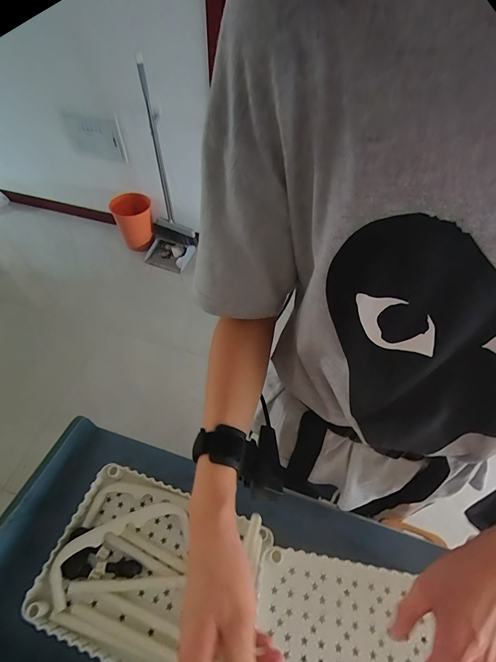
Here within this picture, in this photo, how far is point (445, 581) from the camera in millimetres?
296

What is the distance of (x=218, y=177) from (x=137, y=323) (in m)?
1.970

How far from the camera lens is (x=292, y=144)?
201mm

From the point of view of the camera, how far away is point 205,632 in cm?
22.3

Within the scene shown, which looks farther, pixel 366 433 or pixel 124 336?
pixel 124 336

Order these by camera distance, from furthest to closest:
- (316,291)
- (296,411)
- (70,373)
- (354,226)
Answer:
1. (70,373)
2. (296,411)
3. (316,291)
4. (354,226)

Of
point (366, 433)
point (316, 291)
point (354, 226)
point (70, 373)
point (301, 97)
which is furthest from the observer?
point (70, 373)

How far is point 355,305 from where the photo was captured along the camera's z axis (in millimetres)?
261

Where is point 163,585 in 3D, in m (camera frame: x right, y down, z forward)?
(-0.117, 0.354, 0.432)

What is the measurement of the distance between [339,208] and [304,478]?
376 millimetres

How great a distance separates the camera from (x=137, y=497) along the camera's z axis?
0.495m

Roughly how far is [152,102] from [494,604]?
74.20 inches

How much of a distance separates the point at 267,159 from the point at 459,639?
42.2 cm

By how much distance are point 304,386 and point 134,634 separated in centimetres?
39.8

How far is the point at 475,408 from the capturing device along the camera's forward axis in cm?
27.7

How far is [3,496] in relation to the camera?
52.05 inches

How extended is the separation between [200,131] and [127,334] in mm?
1321

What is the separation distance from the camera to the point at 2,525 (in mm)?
410

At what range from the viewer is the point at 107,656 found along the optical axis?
0.380m

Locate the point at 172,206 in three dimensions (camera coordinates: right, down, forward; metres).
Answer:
(-0.464, -0.763, 1.934)

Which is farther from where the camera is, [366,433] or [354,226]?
[366,433]

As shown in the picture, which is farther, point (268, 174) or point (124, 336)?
point (124, 336)

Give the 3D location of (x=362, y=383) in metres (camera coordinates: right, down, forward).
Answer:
(0.111, 0.052, 0.306)
